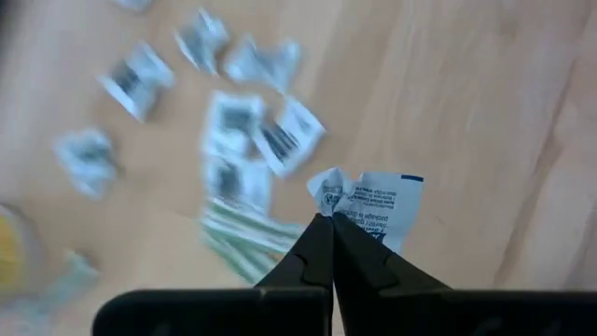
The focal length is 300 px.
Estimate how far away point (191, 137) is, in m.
0.257
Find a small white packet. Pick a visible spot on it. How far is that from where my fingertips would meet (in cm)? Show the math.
Where the fingertips would meet: at (328, 223), depth: about 11.0 cm
Small white packet: at (286, 139), depth: about 24.5 cm
Forward = object depth - fingertip depth = 24.5 - 11.0 = 13.5 cm
Right of the fingertips: about -2.1 cm
Down from the fingertips: about -4.4 cm
Distance = sqrt(forward^2 + right^2 + down^2) = sqrt(13.5^2 + (-2.1)^2 + (-4.4)^2) = 14.4 cm
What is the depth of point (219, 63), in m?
0.257
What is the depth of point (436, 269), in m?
0.233
